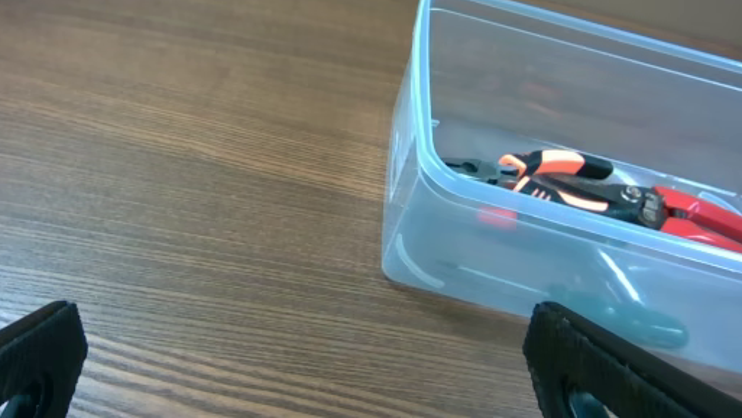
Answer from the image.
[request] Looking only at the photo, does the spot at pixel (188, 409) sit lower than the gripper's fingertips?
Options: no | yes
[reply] yes
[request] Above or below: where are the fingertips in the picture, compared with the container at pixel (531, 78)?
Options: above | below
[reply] below
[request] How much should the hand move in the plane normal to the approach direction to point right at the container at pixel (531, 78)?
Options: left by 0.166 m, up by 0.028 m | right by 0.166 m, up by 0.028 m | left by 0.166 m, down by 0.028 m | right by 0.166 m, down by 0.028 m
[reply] right by 0.166 m, down by 0.028 m
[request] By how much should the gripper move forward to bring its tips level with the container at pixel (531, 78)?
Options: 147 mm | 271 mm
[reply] 271 mm
